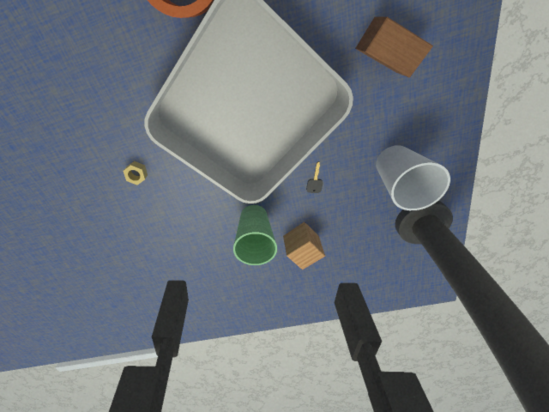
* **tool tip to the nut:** 40.2 cm.
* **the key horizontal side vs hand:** Right.
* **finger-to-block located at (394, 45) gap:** 35.3 cm.
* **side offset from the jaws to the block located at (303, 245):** 9.6 cm to the right.
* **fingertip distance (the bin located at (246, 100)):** 33.8 cm.
